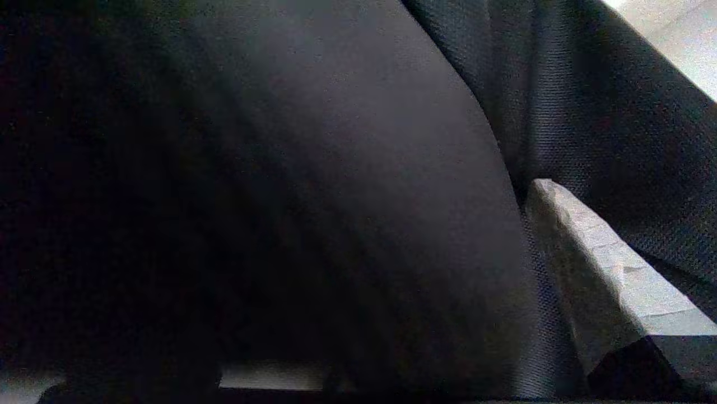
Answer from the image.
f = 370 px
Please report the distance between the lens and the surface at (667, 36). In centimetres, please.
44.3cm

